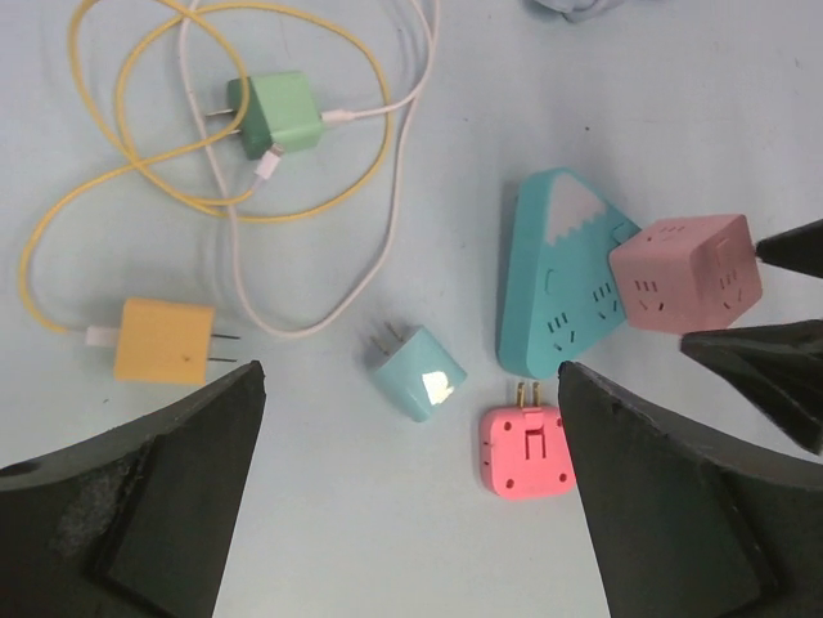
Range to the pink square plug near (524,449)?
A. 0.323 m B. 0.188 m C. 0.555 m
A
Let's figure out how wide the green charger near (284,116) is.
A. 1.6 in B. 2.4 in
A
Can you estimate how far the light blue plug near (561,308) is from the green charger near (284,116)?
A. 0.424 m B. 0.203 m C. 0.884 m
B
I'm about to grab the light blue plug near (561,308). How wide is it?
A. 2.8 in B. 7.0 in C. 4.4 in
A
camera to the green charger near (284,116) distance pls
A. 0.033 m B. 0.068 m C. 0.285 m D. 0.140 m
C
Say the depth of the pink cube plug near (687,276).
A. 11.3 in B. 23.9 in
A
